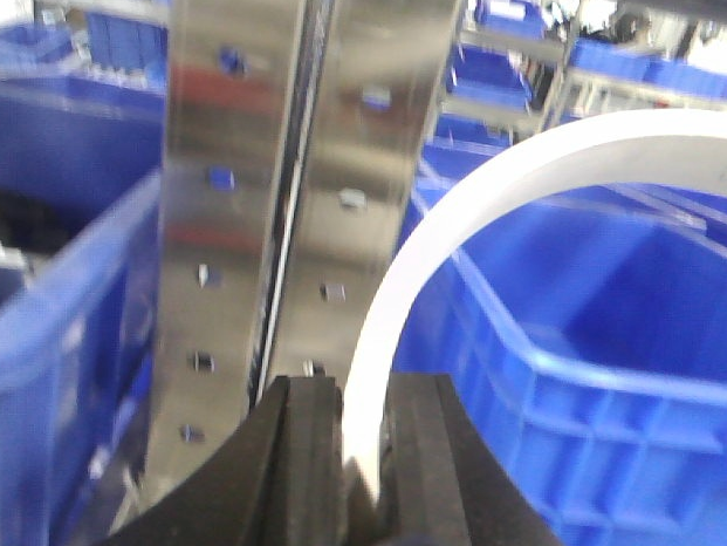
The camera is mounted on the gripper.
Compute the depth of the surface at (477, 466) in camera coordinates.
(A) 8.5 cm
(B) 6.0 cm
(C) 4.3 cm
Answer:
A
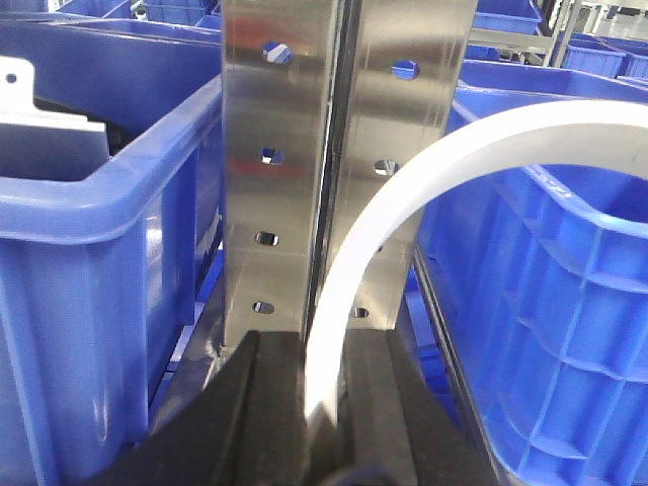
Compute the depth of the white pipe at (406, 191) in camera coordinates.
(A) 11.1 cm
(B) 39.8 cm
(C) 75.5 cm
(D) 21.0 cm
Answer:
A
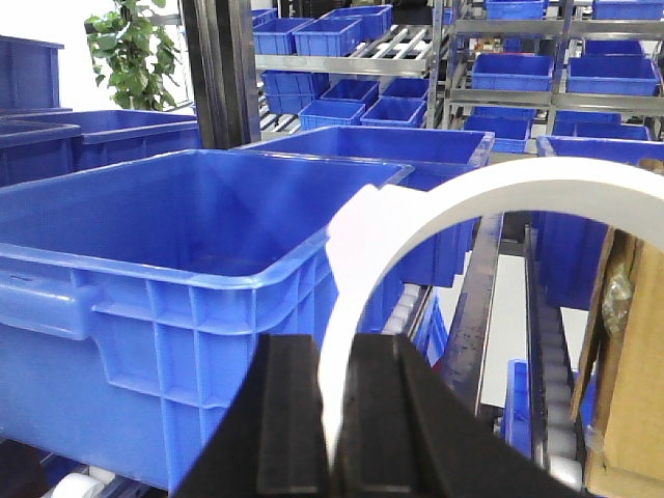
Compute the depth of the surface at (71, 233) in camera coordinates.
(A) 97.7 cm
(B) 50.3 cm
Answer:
B
